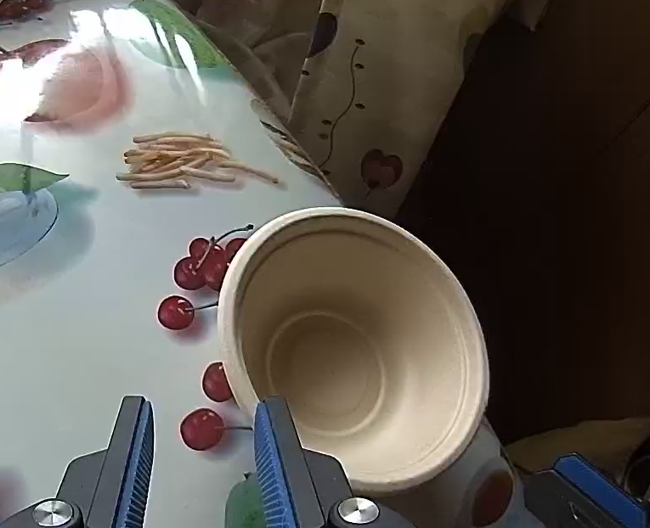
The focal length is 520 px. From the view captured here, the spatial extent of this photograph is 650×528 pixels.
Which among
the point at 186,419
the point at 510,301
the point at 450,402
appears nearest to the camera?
the point at 186,419

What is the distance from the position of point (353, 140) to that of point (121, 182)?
11.03 inches

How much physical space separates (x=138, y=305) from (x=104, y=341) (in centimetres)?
2.6

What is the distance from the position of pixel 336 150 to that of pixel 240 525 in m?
0.372

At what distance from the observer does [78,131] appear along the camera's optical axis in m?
0.269

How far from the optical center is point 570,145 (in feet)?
2.585

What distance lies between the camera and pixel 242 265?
0.693 feet

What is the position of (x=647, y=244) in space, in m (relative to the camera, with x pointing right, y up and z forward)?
(0.537, 0.036, 0.738)

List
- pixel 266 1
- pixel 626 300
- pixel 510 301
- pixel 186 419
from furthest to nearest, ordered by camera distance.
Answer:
1. pixel 510 301
2. pixel 626 300
3. pixel 266 1
4. pixel 186 419

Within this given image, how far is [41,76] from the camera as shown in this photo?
0.278 meters

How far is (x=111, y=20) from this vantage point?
33.0 centimetres

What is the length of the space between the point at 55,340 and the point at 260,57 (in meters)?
0.517

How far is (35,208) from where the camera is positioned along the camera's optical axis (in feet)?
0.752

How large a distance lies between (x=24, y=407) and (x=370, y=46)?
1.320ft

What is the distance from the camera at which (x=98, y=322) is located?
0.216 meters

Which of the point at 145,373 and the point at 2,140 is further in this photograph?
the point at 2,140

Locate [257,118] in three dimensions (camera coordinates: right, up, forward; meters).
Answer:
(-0.042, 0.098, 0.339)

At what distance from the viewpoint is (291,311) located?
25.6cm

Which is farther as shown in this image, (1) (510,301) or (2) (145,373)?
(1) (510,301)

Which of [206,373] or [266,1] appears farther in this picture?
[266,1]

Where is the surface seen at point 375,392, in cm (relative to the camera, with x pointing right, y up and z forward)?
(2.7, -6.5, 26.1)

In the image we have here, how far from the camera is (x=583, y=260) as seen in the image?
817 mm

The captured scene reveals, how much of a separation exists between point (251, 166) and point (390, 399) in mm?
157
